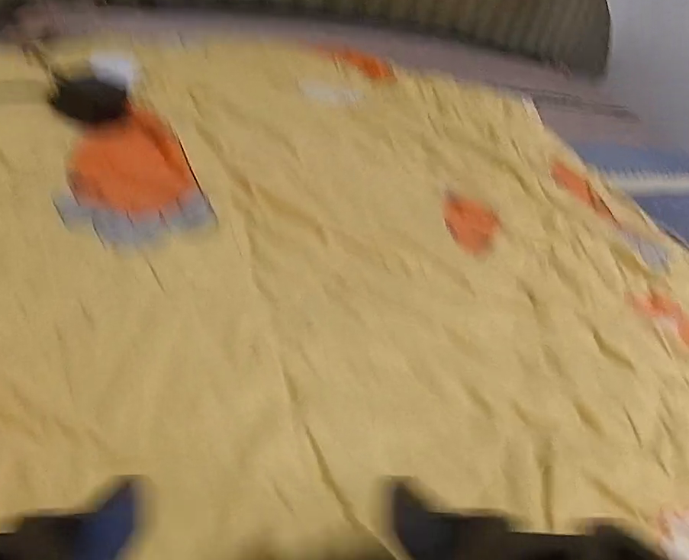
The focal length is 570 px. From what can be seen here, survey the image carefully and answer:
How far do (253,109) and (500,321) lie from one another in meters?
0.305

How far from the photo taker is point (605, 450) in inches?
12.06

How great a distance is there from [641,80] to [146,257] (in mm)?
2064

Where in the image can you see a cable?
(87,94)

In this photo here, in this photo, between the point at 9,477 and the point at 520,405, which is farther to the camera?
the point at 520,405

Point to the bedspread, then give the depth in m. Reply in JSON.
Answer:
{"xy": [282, 322], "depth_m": 0.310}

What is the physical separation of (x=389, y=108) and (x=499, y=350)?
37.1cm

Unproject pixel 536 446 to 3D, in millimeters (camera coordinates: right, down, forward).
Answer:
(107, 88, 294)

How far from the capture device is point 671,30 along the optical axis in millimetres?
1665

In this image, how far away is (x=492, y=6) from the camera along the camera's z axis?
1.407m

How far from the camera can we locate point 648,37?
1.748m

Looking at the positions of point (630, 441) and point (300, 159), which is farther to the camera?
point (300, 159)

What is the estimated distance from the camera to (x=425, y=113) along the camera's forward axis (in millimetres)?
662

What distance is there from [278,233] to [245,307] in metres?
0.079

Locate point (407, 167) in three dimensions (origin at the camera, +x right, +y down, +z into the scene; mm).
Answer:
(58, -103, 513)

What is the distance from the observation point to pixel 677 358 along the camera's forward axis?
42.1 cm

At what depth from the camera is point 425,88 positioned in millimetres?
756

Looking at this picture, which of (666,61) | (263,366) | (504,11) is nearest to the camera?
(263,366)

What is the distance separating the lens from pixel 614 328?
0.414m
